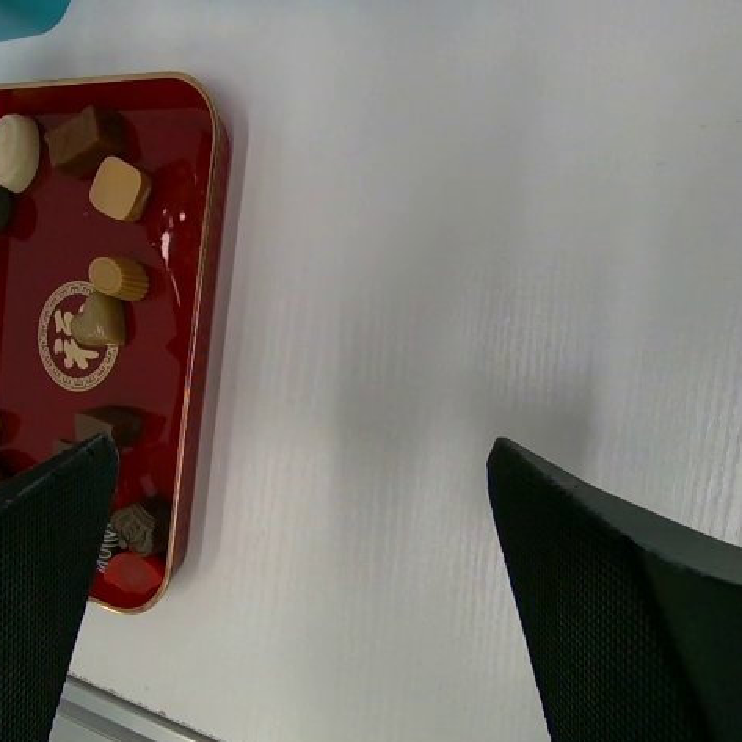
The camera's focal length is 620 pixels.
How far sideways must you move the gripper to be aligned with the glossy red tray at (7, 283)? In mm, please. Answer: Best guess: 161 mm to the left.
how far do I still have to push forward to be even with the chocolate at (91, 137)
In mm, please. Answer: About 179 mm.
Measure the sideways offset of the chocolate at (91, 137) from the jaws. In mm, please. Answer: 98 mm to the left, more or less.
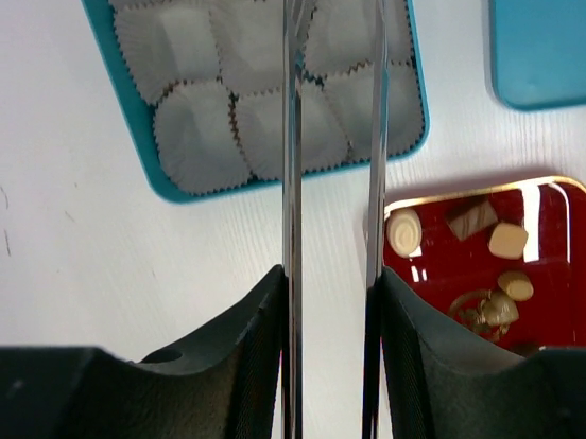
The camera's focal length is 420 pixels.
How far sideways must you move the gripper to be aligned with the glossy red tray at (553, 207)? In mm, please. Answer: Best guess: 167 mm to the right.
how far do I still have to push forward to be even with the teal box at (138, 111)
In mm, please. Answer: About 151 mm.
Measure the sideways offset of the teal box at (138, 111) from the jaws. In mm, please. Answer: 128 mm to the left, more or less.
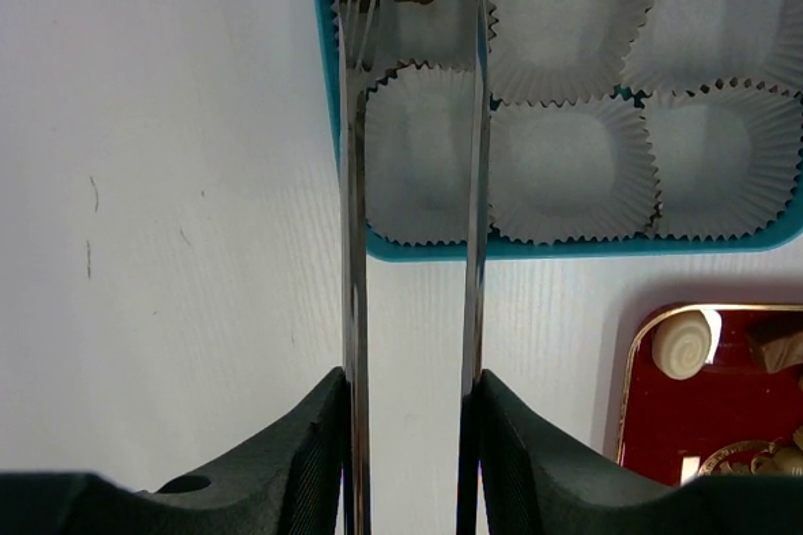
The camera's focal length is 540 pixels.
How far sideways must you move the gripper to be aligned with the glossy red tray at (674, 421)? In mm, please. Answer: Best guess: 146 mm to the right.
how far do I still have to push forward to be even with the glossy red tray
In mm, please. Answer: About 64 mm.
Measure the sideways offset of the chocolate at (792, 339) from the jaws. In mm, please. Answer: 183 mm to the right, more or less.
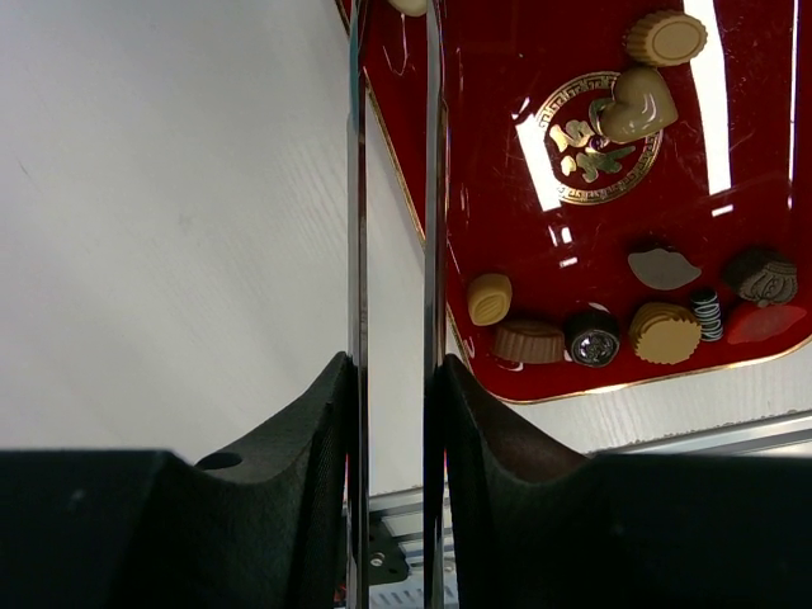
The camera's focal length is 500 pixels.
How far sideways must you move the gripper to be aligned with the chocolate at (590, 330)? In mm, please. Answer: Best guess: 93 mm to the right.
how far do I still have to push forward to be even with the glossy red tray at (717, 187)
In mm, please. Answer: About 94 mm.
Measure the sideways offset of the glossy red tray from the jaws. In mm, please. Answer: 139 mm to the right, more or less.
